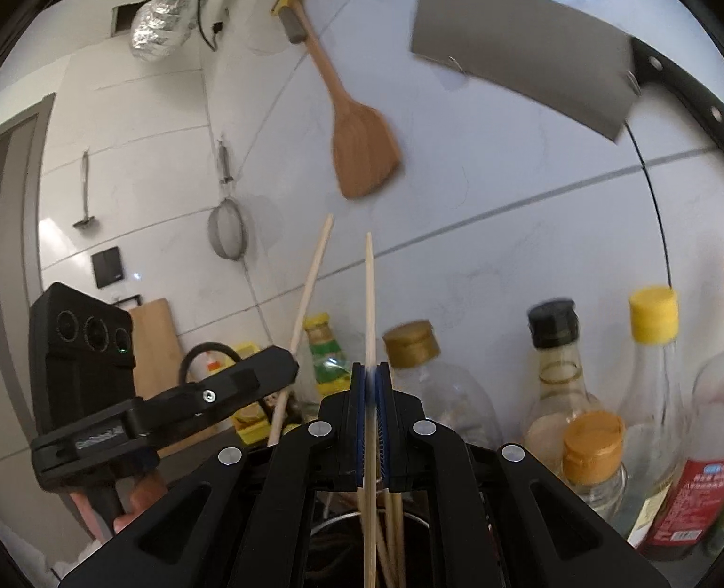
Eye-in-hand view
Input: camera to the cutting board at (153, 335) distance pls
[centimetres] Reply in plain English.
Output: In this image, the depth of the cutting board at (153, 335) is roughly 55cm.
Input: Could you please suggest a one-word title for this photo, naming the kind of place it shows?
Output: Kitchen
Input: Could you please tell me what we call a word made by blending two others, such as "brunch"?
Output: A word made by blending two others is called a portmanteau.
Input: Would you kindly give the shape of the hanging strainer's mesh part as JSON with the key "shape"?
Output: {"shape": "round"}
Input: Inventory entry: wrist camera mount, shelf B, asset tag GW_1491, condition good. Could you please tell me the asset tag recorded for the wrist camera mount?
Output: GW_1491
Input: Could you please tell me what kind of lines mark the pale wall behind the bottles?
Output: Straight lines between tiles
